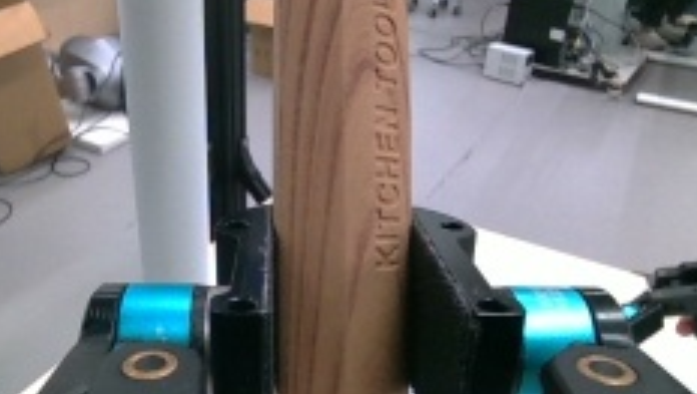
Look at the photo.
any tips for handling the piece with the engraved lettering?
Keep a firm, even grip on both sides so it doesn't twist or slip.

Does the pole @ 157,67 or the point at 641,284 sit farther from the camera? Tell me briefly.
The point at 641,284, it's more distant.

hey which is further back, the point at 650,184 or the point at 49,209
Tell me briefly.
Farther: the point at 650,184

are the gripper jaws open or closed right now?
They're closed on the wood-grain piece between them.

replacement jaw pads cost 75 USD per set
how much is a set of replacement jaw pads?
A set costs 75 USD.

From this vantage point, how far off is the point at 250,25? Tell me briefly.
About 3.13 meters.

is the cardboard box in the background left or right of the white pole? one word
Left

